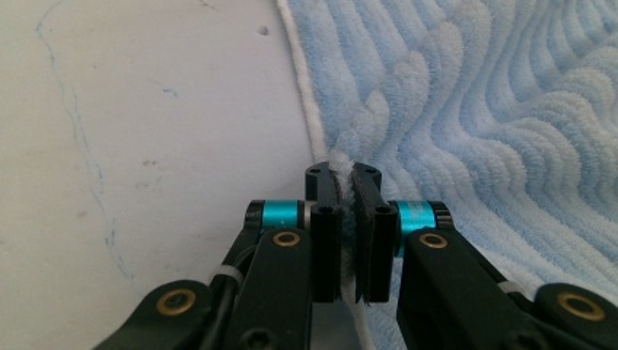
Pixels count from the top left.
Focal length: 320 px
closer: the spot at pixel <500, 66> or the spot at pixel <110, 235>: the spot at pixel <110, 235>
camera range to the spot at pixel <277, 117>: 13.4 centimetres
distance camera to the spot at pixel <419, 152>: 12.2 centimetres
